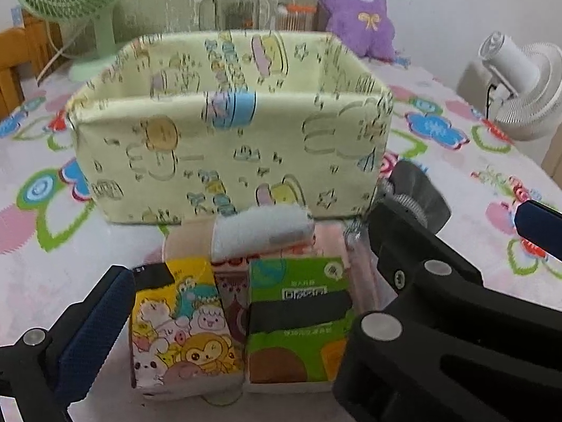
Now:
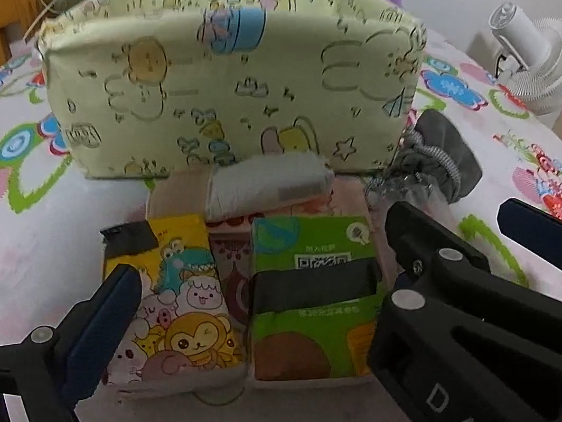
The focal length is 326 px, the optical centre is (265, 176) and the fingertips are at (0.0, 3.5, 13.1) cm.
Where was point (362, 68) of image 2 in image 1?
[337, 134]
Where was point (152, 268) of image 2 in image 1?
[170, 300]
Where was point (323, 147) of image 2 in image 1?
[308, 199]
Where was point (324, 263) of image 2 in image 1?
[305, 295]
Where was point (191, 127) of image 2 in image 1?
[198, 185]
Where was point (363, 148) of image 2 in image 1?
[342, 198]
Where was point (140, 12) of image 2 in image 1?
[151, 81]
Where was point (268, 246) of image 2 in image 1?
[261, 282]
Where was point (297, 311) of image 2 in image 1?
[283, 331]
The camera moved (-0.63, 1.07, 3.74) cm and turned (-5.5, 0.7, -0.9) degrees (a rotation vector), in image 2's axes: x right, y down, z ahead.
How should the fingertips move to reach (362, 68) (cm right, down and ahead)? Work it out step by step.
Match in image 1: (337, 134)
Lens distortion: too large to triangulate
Depth by eye ~ 14.6 cm
Right of the camera ~ 4.7 cm
Down from the camera ~ -5.2 cm
From the fingertips = (right, down, depth) - fingertips = (4.7, -5.2, 14.6) - (0.0, 3.5, 13.1) = (4.7, -8.7, 1.5) cm
Would the fingertips close on that exact spot? no
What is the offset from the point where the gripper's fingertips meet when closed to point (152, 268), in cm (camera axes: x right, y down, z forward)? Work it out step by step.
Match in image 1: (170, 300)
Lens distortion: too large to triangulate
Depth by eye ~ 12.2 cm
Right of the camera ~ -4.5 cm
Down from the camera ~ 3.7 cm
From the fingertips = (right, down, depth) - fingertips = (-4.5, 3.7, 12.2) - (0.0, 3.5, 13.1) = (-4.5, 0.2, -0.9) cm
Would the fingertips close on that exact spot? maybe
